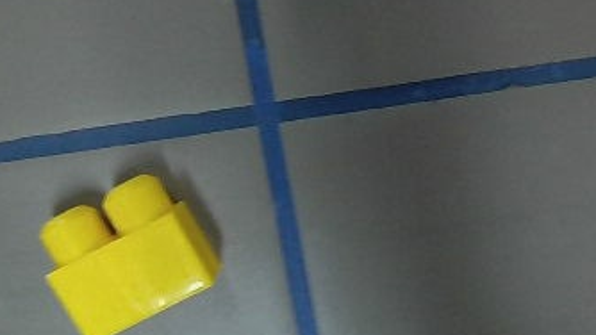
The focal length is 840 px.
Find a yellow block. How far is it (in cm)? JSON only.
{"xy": [115, 280], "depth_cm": 37.9}
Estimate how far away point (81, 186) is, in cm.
39.2
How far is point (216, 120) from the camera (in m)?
0.389
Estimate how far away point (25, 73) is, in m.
0.376
